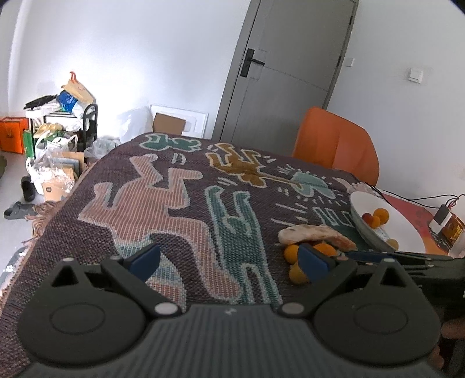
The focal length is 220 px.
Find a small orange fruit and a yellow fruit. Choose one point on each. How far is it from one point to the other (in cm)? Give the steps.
Small orange fruit: at (377, 222), depth ≈ 35.3 cm
Yellow fruit: at (291, 249), depth ≈ 24.0 cm
Gap across the image ≈ 22.0 cm
Depth gap = 35.3 − 24.0 = 11.3 cm
Straight-line distance = √(gap across the image² + depth gap²) = √(22.0² + 11.3²) = 24.7 cm
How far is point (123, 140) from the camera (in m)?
1.425
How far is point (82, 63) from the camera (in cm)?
121.7
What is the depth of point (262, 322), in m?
0.053
